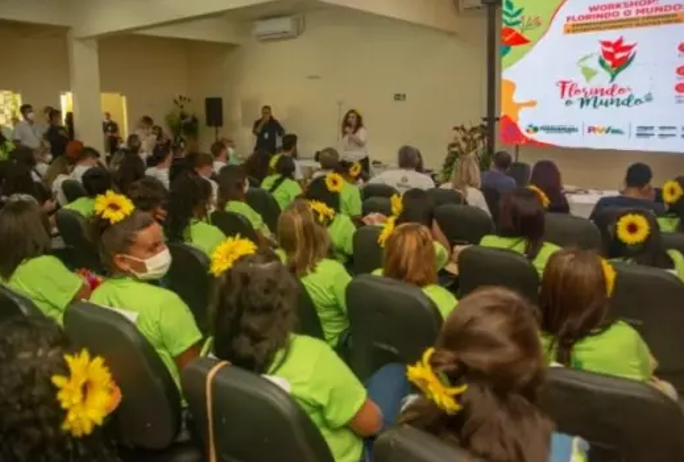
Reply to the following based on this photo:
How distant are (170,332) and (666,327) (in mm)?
1912

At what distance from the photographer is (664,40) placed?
5.83 m

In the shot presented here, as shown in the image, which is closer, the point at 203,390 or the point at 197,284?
the point at 203,390

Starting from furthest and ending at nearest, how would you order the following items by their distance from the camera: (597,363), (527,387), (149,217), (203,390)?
(149,217), (597,363), (203,390), (527,387)

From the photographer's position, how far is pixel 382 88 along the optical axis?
9593 mm

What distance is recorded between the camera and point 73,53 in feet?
29.1

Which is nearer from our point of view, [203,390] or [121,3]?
[203,390]

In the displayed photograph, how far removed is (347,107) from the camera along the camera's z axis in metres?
10.2

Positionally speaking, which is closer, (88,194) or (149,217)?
(149,217)

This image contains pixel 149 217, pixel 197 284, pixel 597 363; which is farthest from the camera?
pixel 197 284

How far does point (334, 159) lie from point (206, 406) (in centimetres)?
426

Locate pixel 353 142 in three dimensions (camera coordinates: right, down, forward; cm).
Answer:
(17, -127, 849)

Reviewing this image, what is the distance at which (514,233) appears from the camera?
9.50 feet

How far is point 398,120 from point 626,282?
7.41 meters

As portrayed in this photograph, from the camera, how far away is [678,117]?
589 centimetres

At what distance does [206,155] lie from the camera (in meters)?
5.30

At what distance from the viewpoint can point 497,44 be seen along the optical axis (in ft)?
26.0

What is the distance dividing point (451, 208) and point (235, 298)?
2.49 m

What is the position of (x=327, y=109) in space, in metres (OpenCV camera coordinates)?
(-0.26, -2.14, 10.42)

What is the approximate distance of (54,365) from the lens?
1.09 m

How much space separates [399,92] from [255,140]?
3.45 meters

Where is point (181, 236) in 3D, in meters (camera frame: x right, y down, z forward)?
(-0.91, 0.03, 3.37)

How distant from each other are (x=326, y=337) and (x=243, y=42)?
9.92 metres
